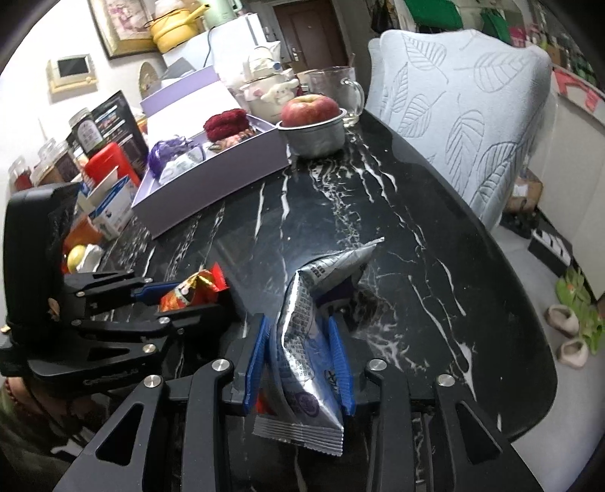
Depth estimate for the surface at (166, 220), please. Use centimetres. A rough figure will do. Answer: Approx. 28 cm
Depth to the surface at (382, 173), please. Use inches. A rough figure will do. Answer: Approx. 9 in
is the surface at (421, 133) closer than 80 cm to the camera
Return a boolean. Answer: True
